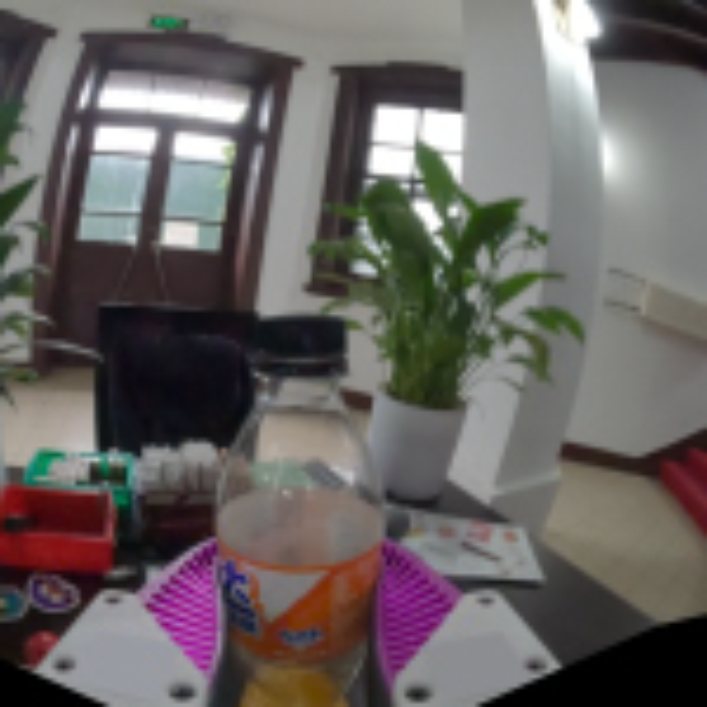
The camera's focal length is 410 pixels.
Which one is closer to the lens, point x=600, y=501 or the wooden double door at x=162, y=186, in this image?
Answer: point x=600, y=501
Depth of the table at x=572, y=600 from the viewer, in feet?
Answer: 1.3 ft
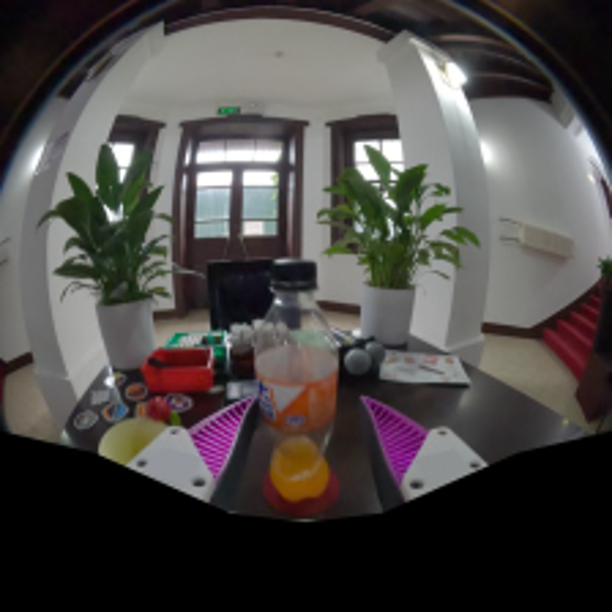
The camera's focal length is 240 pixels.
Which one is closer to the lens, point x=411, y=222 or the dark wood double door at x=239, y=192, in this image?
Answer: point x=411, y=222
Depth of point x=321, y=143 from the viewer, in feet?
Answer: 9.7 ft
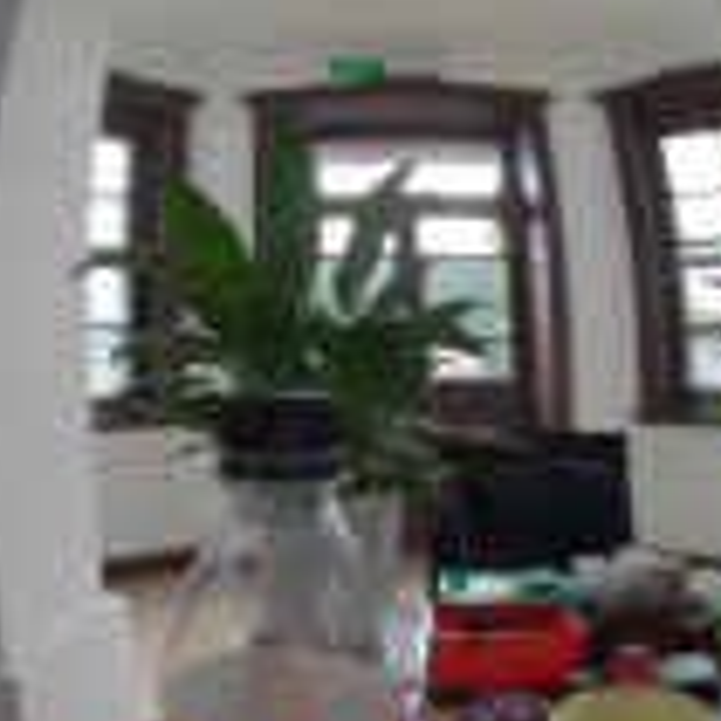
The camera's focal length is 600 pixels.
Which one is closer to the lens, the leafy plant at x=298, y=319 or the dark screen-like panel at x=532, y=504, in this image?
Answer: the leafy plant
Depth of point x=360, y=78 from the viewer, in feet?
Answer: 11.7 ft
